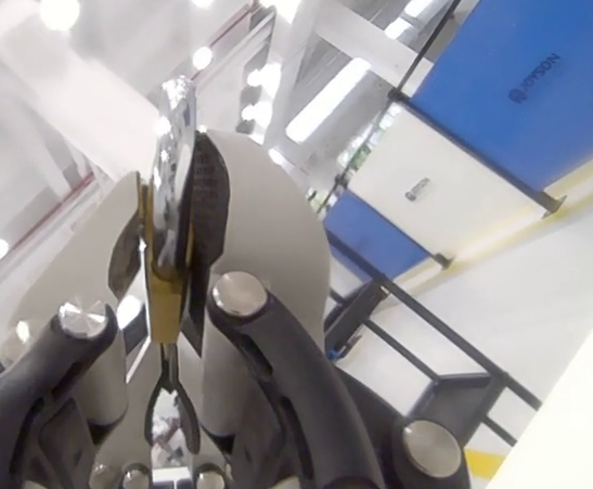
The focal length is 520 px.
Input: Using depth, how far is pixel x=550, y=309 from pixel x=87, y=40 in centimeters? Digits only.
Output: 298
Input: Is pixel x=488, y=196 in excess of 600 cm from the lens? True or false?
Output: false
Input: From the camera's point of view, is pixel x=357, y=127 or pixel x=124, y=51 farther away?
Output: pixel x=357, y=127
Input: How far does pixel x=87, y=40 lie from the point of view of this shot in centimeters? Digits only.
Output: 314
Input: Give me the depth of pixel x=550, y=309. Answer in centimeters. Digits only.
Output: 256
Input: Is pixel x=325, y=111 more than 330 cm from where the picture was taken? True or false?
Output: true
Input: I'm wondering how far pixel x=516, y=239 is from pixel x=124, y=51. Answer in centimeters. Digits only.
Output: 291
